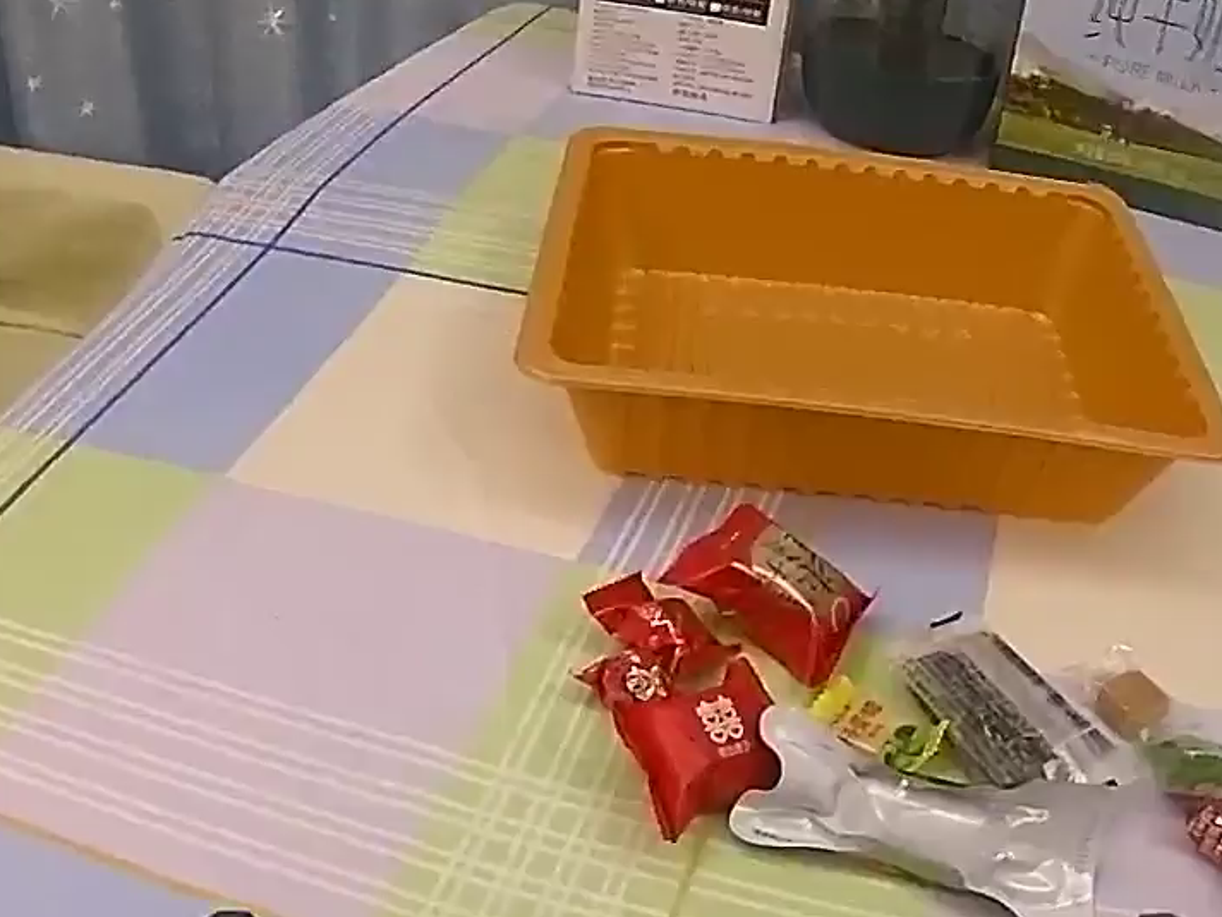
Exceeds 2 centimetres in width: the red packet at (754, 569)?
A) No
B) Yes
B) Yes
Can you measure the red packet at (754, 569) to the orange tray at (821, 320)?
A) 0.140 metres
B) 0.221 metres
B) 0.221 metres
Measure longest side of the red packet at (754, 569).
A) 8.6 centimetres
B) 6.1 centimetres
B) 6.1 centimetres
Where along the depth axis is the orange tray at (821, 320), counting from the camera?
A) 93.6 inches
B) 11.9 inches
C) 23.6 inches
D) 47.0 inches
C) 23.6 inches
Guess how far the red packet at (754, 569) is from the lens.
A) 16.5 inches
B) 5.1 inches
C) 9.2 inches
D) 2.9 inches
A) 16.5 inches
